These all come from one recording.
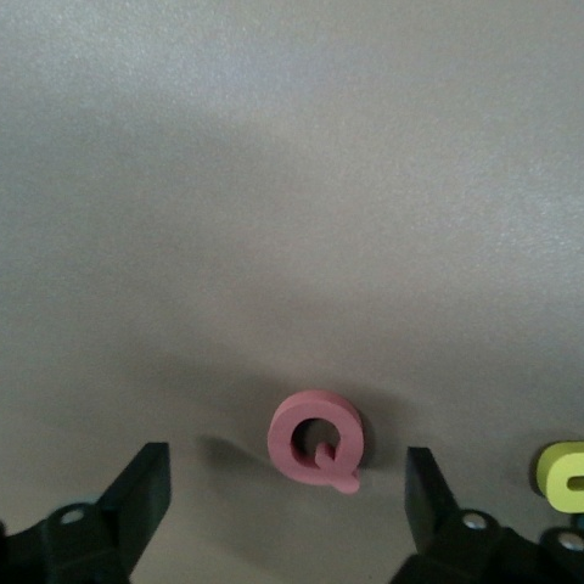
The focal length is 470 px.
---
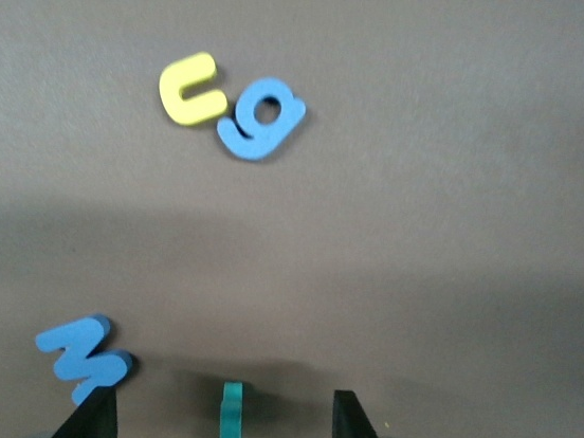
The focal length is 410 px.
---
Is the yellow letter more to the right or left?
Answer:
left
